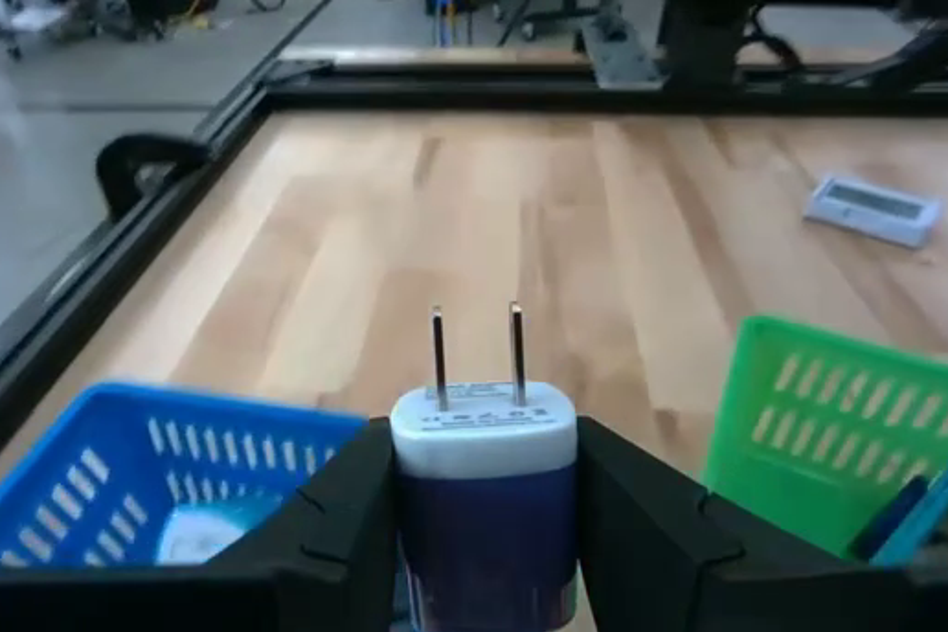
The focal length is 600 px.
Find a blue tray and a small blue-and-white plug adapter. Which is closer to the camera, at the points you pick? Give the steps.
Blue tray: at (147, 449), depth ≈ 20.4 cm
Small blue-and-white plug adapter: at (484, 434), depth ≈ 8.2 cm
Compare the depths: 8.2 < 20.4
Answer: small blue-and-white plug adapter
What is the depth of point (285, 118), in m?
0.501
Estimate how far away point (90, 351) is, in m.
0.292
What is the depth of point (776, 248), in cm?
33.7
